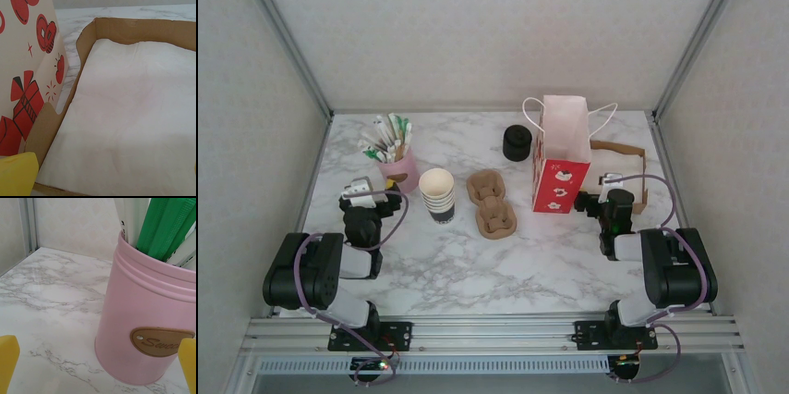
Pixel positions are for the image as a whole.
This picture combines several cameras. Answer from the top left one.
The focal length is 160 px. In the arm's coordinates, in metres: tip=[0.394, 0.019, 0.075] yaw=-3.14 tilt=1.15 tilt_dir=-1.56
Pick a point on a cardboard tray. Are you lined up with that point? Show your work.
Cardboard tray: at (148, 30)
Where the gripper would land if it went straight down: (117, 179)
Offset right in the picture ~ 0.042 m
Offset up in the picture ~ 0.182 m
Picture right, in the arm's axes = (cos(yaw), sin(yaw)) = (cos(-3.14), sin(-3.14)) = (-1.000, -0.002)
Picture up, in the arm's axes = (-sin(yaw), cos(yaw)) = (0.002, -1.000)
Move = offset right * picture right + offset up * picture up = 0.042 * (-1.000, -0.002) + 0.182 * (0.002, -1.000) = (-0.042, -0.182) m
New position = tip + move = (0.394, 0.019) + (-0.042, -0.182) = (0.352, -0.163) m
Distance to move = sqrt((-0.042)**2 + (-0.182)**2) = 0.187 m
Lined up (within 0.02 m)? 0.187 >= 0.02, so no
